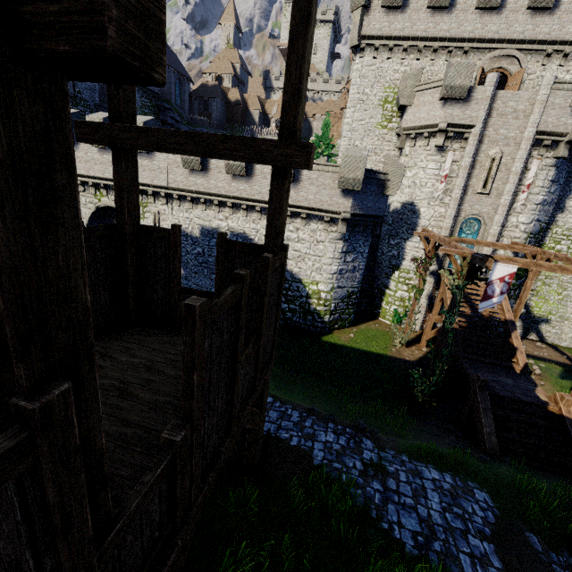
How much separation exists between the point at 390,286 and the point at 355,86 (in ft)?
51.5

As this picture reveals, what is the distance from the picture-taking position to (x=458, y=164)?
62.1 feet

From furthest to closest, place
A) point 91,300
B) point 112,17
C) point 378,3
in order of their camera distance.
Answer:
point 378,3 → point 91,300 → point 112,17

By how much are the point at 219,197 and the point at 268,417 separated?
14.8 m

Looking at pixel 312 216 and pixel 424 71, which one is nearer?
pixel 312 216

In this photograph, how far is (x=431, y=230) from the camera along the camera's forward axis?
20.5 m

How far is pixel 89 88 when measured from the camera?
3344cm

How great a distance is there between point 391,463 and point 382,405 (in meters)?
5.78

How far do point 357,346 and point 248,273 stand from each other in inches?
685

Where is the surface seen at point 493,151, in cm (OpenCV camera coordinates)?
(1319, -854, 1816)

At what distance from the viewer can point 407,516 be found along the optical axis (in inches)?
237

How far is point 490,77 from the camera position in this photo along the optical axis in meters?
16.9

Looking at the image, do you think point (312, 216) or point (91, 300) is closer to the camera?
point (91, 300)

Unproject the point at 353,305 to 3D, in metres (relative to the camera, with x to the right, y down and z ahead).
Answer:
(4.97, 1.42, 21.06)

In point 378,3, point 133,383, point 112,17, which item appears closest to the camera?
point 112,17

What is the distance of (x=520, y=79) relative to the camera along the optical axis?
62.7 feet

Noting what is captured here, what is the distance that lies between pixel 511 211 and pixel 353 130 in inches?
502

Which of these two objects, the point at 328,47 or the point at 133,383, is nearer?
the point at 133,383

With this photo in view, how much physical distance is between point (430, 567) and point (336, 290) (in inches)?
601

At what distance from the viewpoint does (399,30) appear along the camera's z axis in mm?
20047

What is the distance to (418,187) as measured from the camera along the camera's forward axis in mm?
20266

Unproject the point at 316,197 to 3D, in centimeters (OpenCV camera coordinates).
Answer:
(187, -539, 1733)

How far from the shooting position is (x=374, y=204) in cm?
1800
